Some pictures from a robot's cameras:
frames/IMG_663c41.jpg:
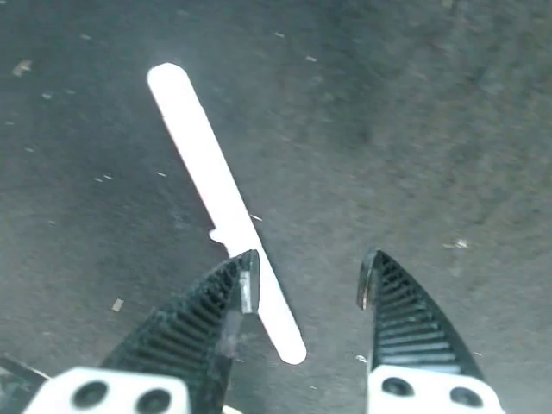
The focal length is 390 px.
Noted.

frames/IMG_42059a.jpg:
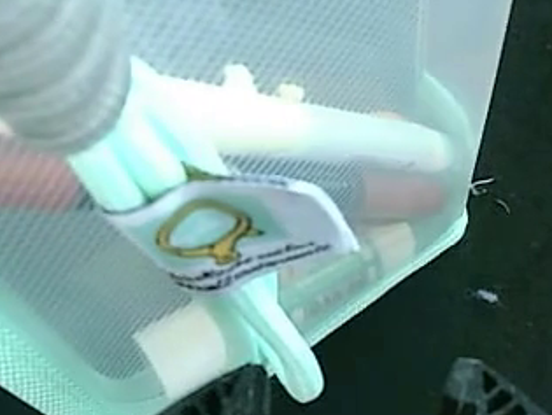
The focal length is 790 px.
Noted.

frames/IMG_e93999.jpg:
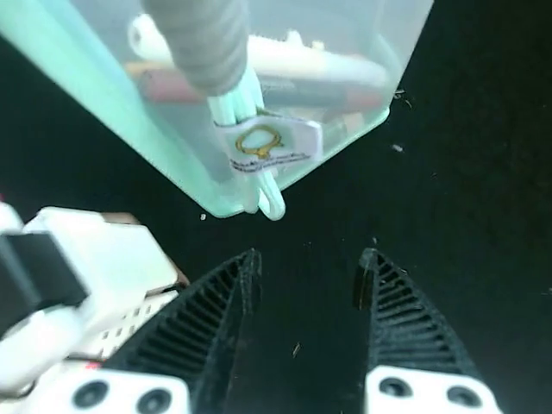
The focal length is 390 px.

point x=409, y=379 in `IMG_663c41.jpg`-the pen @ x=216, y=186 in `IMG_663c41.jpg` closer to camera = point x=409, y=379 in `IMG_663c41.jpg`
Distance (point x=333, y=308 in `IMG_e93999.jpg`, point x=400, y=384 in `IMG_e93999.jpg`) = 18.3 centimeters
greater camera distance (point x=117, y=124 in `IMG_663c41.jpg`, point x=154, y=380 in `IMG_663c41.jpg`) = point x=117, y=124 in `IMG_663c41.jpg`
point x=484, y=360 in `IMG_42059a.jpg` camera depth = 24.5 centimeters
